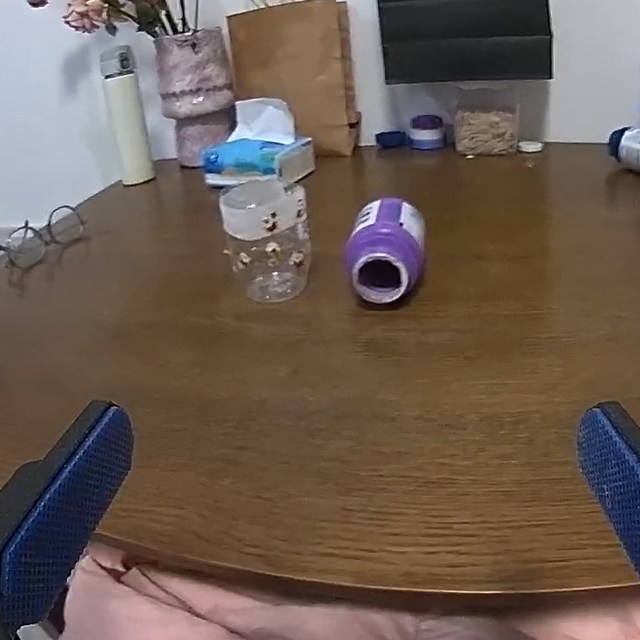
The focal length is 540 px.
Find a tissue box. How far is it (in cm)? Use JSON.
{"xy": [293, 160], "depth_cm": 74.8}
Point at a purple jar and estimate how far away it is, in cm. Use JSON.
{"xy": [386, 246], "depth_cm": 40.7}
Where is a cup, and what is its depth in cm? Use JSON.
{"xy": [265, 211], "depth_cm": 40.8}
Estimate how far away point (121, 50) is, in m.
0.770
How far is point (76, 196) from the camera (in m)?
1.124
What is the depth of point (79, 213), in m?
0.744
